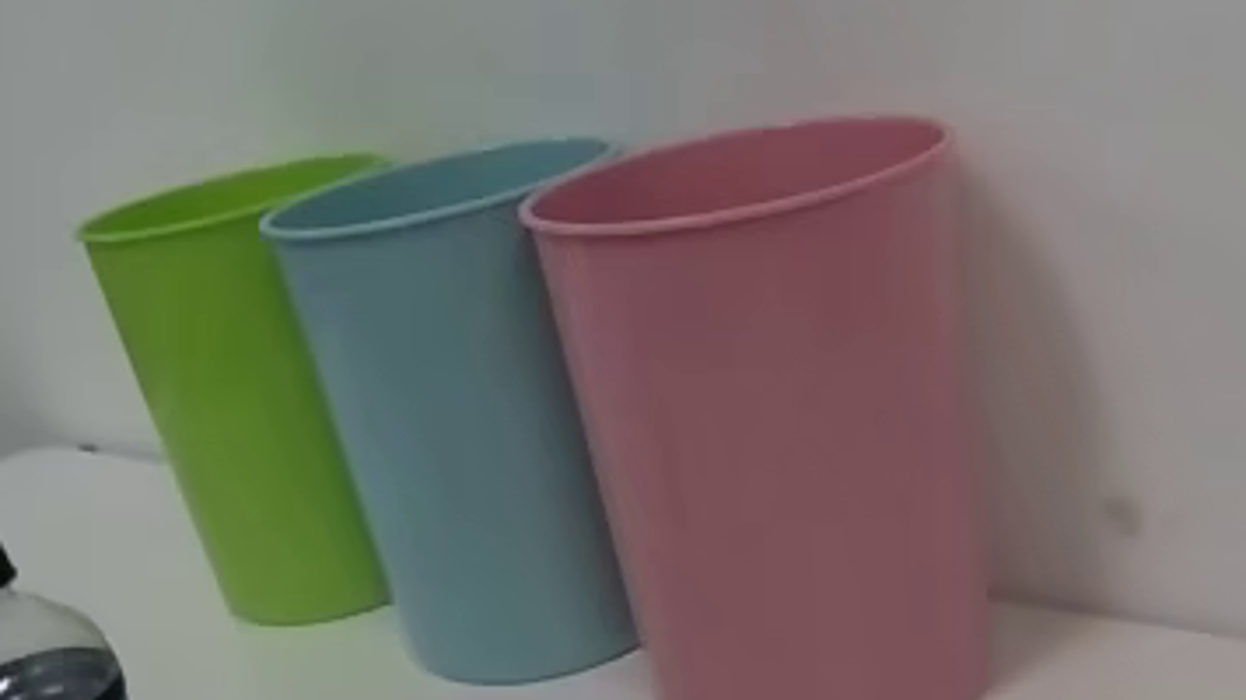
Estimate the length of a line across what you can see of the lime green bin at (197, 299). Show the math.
Physical size: about 24.8 cm
Edges: (232, 177), (236, 615)
Size in pixels = sqrt((236 - 232)^2 + (615 - 177)^2) = 438 px
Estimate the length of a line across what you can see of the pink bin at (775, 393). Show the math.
Physical size: about 14.2 cm
Edges: (608, 494), (969, 394)
Size in pixels = sqrt((969 - 608)^2 + (494 - 394)^2) = 375 px
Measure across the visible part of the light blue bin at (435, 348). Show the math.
Physical size: about 26.2 cm
Edges: (431, 164), (537, 678)
Size in pixels = sqrt((537 - 431)^2 + (678 - 164)^2) = 525 px
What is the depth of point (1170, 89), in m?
0.495
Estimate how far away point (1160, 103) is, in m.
0.499
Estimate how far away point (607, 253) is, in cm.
46.4
